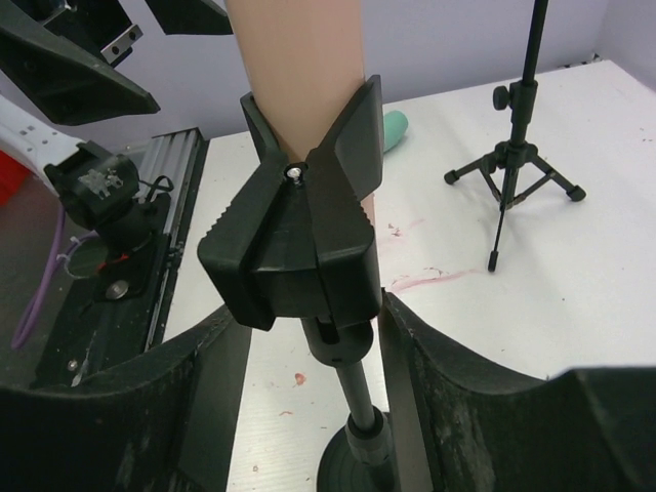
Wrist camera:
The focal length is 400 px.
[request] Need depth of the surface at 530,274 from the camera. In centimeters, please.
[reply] 42.5 cm
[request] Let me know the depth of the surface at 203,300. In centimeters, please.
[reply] 48.0 cm
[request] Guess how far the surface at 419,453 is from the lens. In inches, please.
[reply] 3.2 in
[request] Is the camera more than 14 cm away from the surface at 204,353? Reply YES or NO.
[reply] NO
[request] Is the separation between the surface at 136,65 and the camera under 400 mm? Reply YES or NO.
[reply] NO
